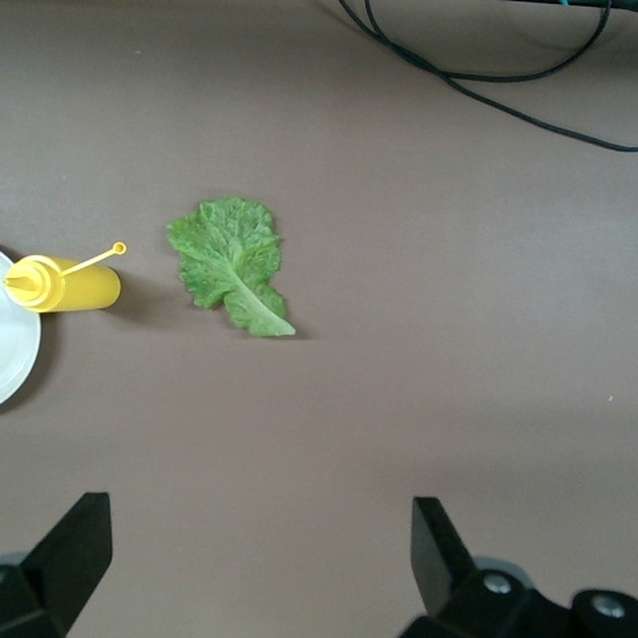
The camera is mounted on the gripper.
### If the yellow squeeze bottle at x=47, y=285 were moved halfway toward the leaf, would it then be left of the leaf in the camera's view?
yes

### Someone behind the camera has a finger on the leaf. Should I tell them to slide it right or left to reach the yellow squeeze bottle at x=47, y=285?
left

